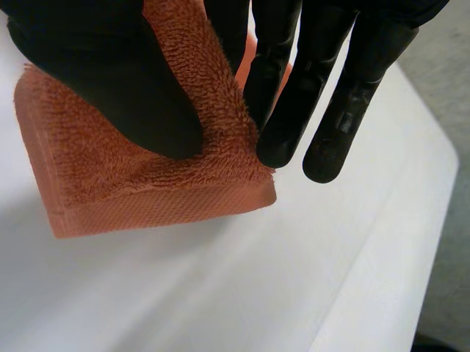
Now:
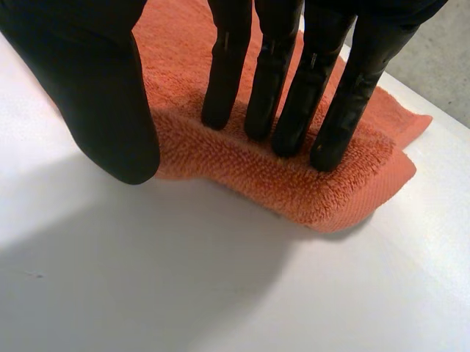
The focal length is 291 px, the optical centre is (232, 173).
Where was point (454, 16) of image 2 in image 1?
out of view
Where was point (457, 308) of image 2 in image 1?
[276, 218]
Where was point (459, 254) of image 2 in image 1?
[300, 192]
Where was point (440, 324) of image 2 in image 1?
[260, 224]
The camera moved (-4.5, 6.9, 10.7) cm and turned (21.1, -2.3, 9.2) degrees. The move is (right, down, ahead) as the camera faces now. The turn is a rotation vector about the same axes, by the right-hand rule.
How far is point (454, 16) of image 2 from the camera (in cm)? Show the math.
Match in image 1: out of view, so can't triangulate
Depth by eye ≈ 51.0 cm
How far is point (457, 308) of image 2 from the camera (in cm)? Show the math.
Match in image 1: (276, 218)
Lens distortion: small
With the camera's turn undone = (276, 218) rotated by (-21.1, 2.3, -9.2) degrees = (312, 330)
Shift in x = 312 − 457 = -145 px
Pixels from centre = 312 − 232 = 80 px
Depth = (focal length × move right − pixels from centre × move ahead) / shift = (291 × (-4.5) − 80 × 10.7) / (-145) = (-1309.5 − 856) / (-145) = -2165.5 / (-145) = 14.9 cm
